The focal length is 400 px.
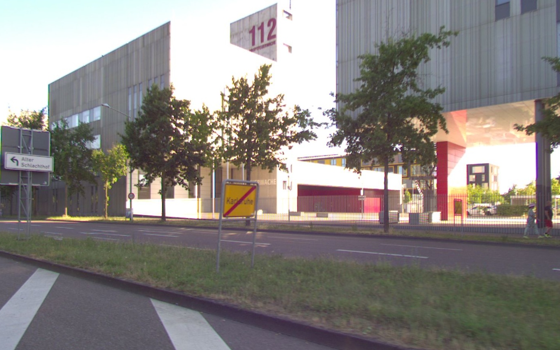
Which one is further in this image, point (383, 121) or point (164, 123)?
point (164, 123)

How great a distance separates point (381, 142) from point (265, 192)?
4091 centimetres

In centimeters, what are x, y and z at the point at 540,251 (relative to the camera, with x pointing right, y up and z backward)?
(871, -249, -1350)

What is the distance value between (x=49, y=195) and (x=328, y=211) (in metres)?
56.1

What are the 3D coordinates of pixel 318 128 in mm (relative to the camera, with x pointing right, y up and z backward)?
(2481, 2891, -26059)

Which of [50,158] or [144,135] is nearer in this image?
[50,158]

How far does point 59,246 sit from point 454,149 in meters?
34.8

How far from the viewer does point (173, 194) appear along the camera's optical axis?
184 feet

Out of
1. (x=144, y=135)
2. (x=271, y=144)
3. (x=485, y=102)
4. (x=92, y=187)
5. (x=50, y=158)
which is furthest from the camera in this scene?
(x=92, y=187)

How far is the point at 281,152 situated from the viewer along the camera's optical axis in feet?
88.7

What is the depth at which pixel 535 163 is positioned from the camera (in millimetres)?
22391

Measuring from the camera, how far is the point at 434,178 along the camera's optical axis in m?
37.8

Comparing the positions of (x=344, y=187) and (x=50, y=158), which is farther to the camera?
(x=344, y=187)

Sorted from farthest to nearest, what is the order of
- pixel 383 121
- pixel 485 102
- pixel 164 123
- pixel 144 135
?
1. pixel 144 135
2. pixel 164 123
3. pixel 485 102
4. pixel 383 121

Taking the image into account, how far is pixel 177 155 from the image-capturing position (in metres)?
36.9

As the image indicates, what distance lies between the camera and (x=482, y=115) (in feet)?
85.9

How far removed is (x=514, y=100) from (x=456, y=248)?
1287cm

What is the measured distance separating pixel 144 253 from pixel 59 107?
65.7m

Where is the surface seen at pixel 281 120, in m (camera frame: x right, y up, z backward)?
(0.10, 3.26, -25.26)

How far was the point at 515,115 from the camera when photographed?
86.5ft

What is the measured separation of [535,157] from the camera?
73.4 ft

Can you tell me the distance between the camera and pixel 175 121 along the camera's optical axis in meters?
32.3

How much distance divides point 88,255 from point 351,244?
9.33m
